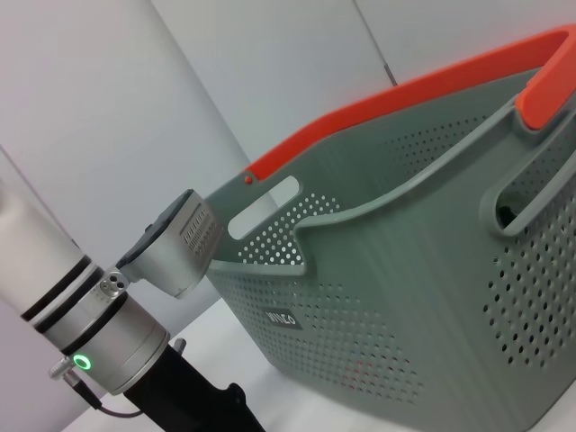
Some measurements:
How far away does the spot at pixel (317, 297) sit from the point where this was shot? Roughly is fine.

15 inches.

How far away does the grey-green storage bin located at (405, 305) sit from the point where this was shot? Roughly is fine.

12 inches.

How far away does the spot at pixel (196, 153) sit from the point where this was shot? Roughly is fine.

34 inches.

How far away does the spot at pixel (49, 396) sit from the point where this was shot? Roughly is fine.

31 inches.

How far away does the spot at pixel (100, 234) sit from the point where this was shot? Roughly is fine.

32 inches.

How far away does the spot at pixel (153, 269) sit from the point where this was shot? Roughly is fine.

15 inches.

